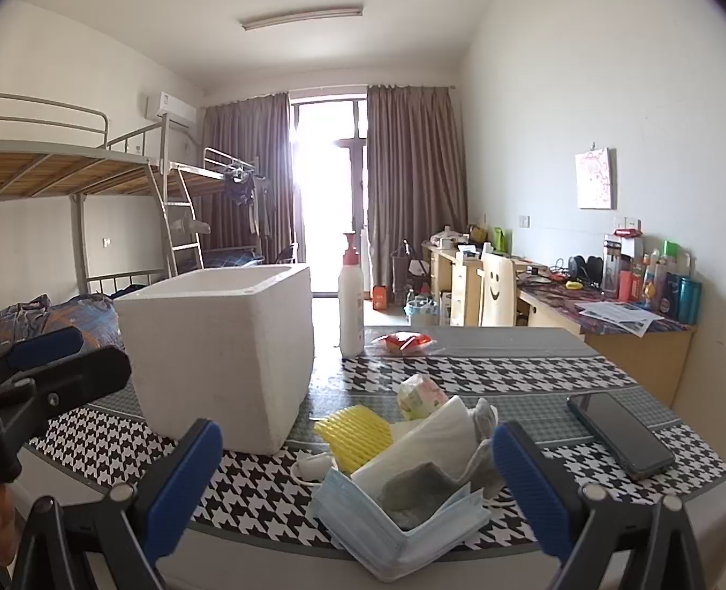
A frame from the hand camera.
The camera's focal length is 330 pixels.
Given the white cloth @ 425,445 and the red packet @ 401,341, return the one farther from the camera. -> The more distant is the red packet.
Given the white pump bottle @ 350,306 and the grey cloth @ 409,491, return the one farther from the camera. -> The more distant is the white pump bottle.
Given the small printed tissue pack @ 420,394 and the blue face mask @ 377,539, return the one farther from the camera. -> The more distant is the small printed tissue pack.
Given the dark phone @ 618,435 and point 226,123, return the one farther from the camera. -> The more distant is point 226,123.
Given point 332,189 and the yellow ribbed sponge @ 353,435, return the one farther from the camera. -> The more distant is point 332,189.
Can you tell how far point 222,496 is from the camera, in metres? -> 0.226 metres from the camera.
